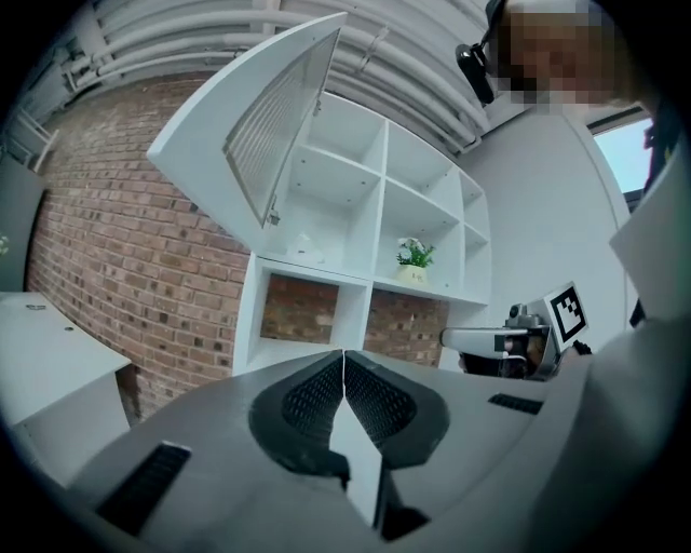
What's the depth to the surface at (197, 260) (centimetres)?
Around 51.0 cm.

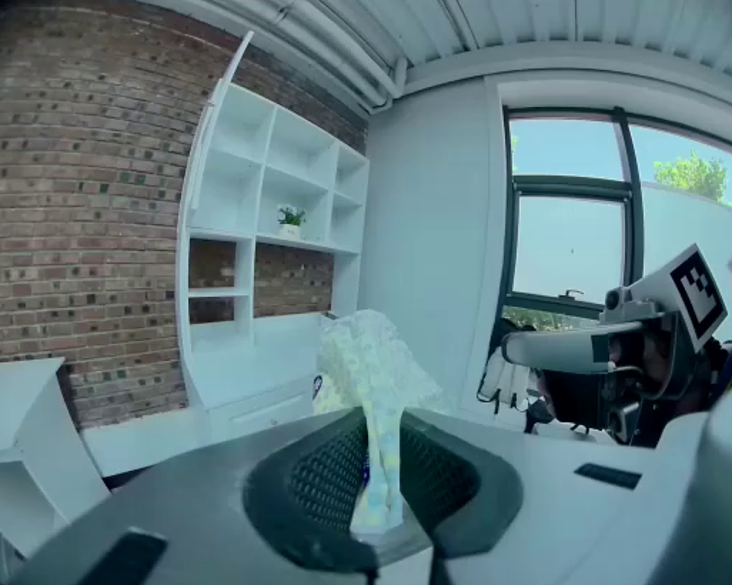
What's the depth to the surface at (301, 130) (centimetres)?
Around 102.9 cm.

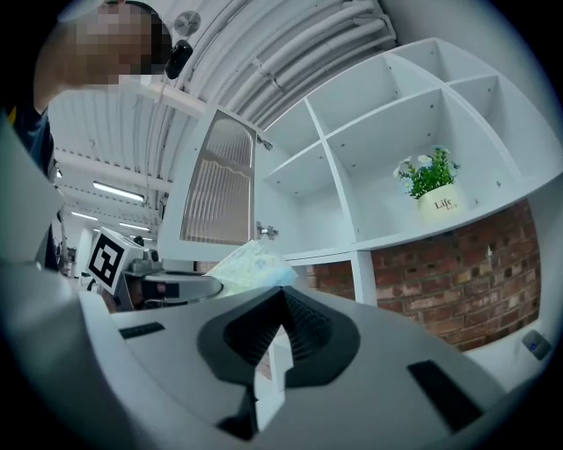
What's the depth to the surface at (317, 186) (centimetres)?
Around 59.5 cm.

